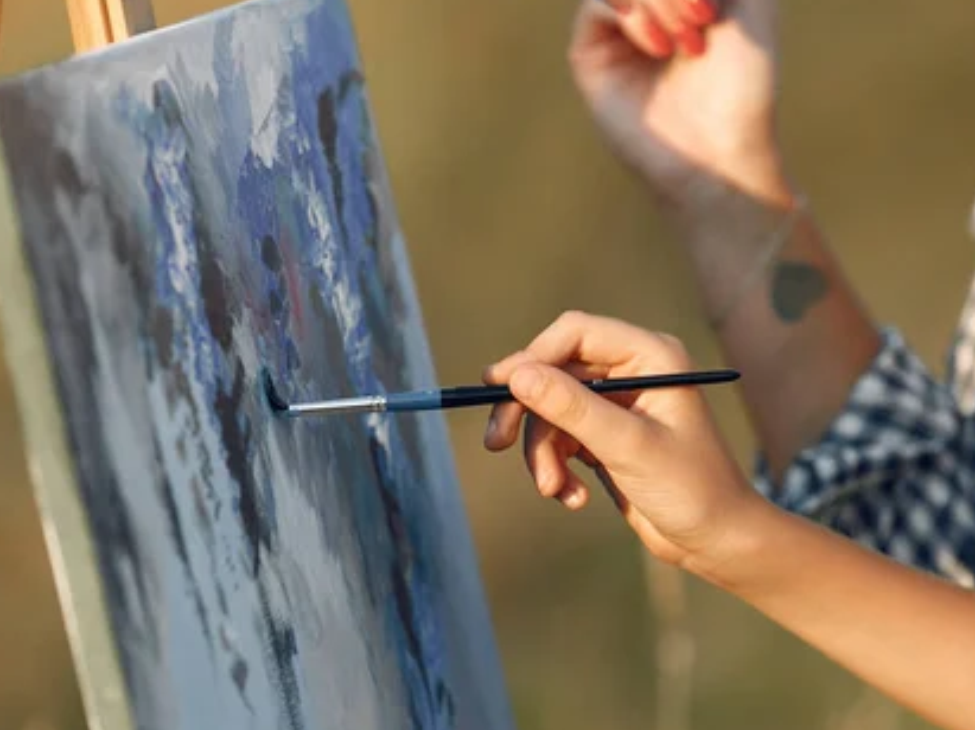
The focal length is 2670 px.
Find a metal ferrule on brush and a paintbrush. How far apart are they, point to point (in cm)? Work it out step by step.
Metal ferrule on brush: pixel (338, 406), depth ≈ 103.2 cm
Paintbrush: pixel (473, 396), depth ≈ 104.7 cm
Gap in the image plane ≈ 5.2 cm
Depth gap = 104.7 - 103.2 = 1.5 cm
Distance = sqrt(gap in the image plane^2 + depth gap^2) = sqrt(5.2^2 + 1.5^2) = 5.4 cm
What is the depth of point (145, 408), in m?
0.930
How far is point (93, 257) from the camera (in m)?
0.911
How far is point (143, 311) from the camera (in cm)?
94.0
